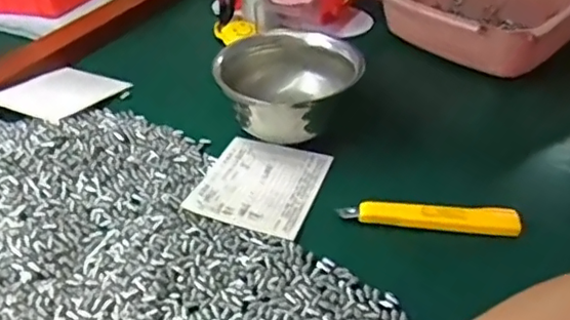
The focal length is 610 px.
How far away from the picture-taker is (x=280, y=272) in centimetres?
41.3

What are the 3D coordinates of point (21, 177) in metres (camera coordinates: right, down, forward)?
(-0.207, 0.014, 0.478)

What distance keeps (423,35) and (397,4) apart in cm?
4.2

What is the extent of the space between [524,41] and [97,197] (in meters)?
0.402

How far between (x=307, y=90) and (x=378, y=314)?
23.7cm

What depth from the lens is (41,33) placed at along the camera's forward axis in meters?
0.695

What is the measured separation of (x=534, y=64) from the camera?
0.599 meters

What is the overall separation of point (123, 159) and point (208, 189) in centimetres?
8.4

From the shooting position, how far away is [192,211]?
454 mm

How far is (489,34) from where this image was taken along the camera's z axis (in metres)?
0.569

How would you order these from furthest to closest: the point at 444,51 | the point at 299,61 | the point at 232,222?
the point at 444,51 > the point at 299,61 > the point at 232,222

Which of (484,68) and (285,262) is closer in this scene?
(285,262)

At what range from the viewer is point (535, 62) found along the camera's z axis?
598 mm

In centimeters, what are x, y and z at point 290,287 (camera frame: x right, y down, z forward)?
(0.4, 8.4, 40.0)

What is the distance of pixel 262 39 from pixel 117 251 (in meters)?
0.232

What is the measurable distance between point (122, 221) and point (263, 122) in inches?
5.25

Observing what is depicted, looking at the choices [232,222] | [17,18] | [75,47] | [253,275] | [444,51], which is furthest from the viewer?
[75,47]

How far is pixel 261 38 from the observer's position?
54.7 cm

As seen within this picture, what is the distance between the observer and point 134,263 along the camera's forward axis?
0.415 meters

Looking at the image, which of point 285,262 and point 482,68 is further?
point 482,68

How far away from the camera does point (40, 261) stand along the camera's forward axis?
16.43 inches

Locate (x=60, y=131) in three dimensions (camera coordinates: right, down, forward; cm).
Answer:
(-18.8, -2.4, 51.0)

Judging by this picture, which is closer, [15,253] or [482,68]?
[15,253]
